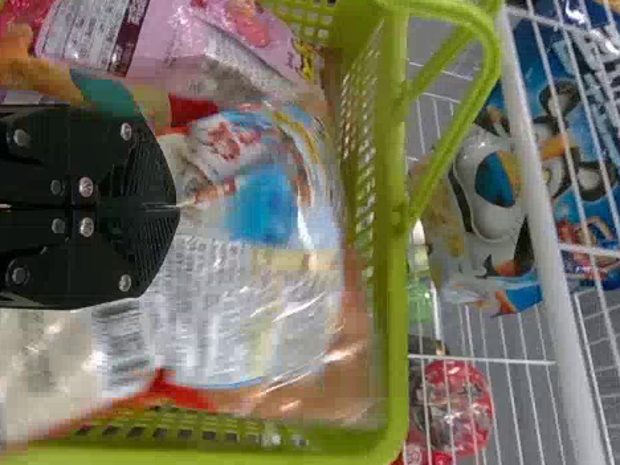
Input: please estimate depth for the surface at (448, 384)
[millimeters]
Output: approximately 576 millimeters
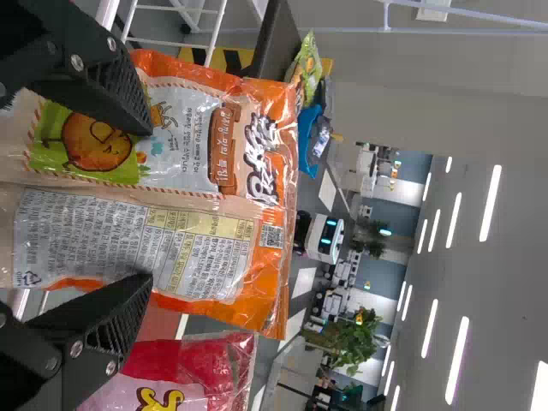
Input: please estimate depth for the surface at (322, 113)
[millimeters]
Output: approximately 1412 millimeters
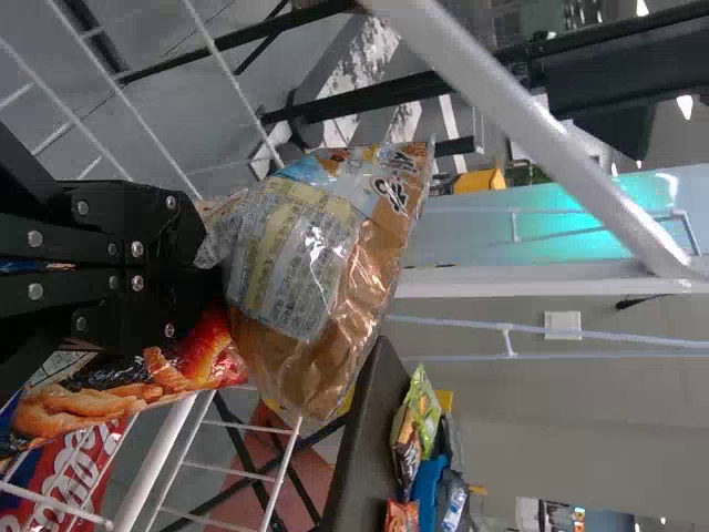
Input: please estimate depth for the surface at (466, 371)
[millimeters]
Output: approximately 1555 millimeters
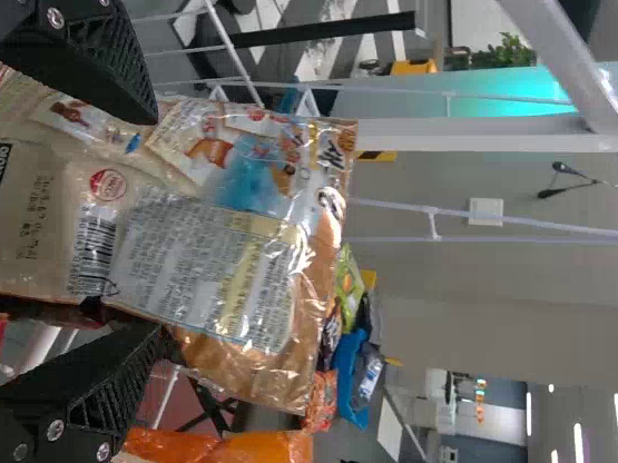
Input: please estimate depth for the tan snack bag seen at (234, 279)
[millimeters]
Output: approximately 197 millimeters
